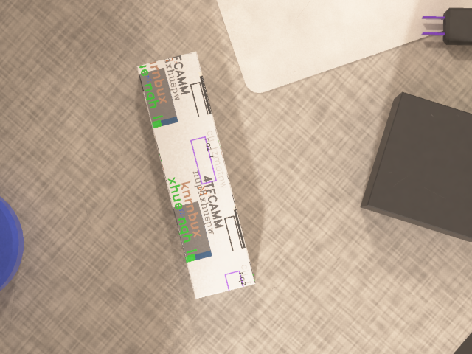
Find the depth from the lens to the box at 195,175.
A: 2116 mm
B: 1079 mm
B

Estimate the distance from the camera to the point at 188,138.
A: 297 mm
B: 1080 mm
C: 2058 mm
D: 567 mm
B

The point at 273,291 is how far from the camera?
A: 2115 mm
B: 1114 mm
B

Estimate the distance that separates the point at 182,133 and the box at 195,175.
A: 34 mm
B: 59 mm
A

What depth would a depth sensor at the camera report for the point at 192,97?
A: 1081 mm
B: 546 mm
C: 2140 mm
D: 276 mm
A

